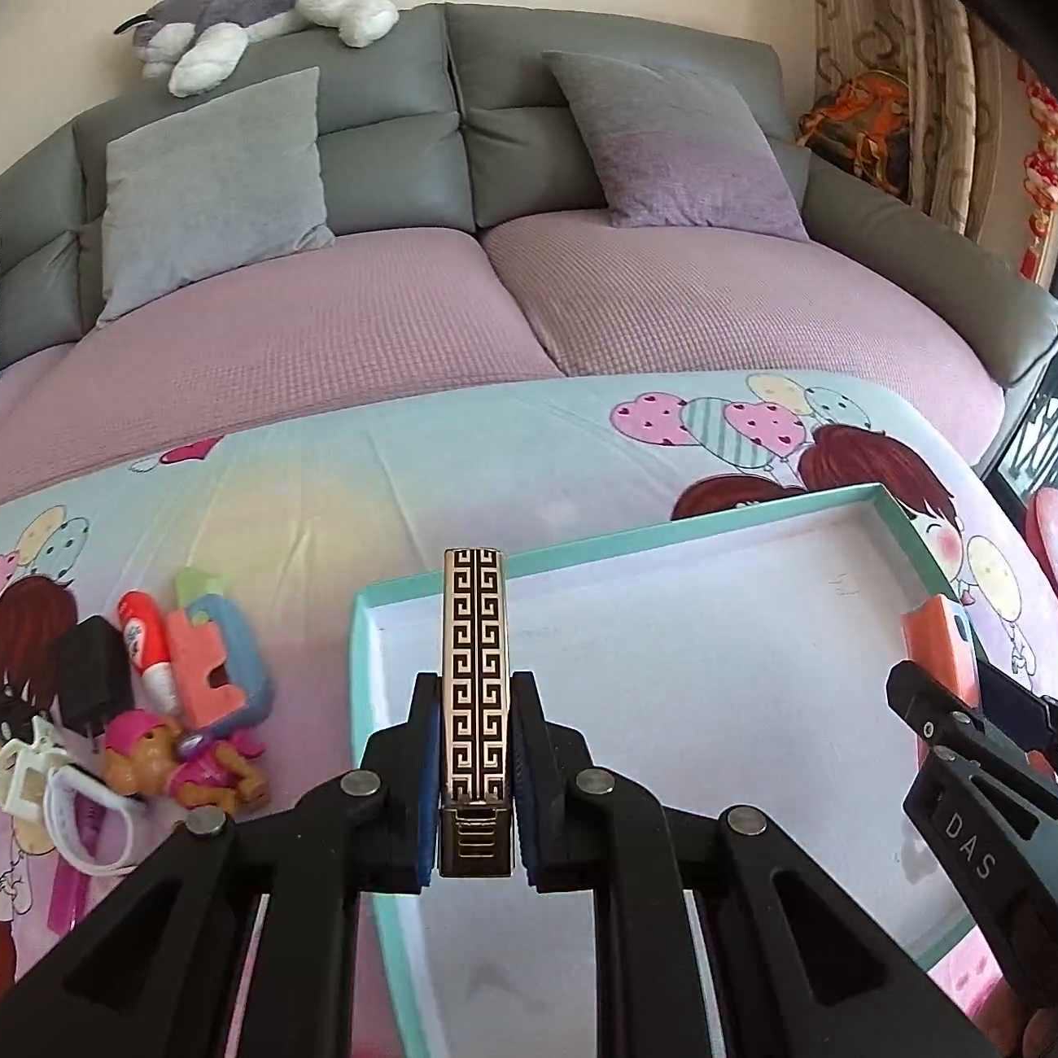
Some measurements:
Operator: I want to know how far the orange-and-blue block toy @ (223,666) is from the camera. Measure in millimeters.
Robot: About 201 millimeters.
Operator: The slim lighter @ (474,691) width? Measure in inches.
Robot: About 0.6 inches.
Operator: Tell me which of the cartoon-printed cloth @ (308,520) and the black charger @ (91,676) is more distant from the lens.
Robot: The cartoon-printed cloth.
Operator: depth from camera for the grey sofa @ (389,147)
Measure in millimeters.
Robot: About 627 millimeters.
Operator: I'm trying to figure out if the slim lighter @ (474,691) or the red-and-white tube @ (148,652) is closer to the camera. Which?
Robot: The slim lighter.
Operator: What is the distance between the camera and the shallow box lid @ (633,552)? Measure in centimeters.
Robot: About 21.7 centimeters.
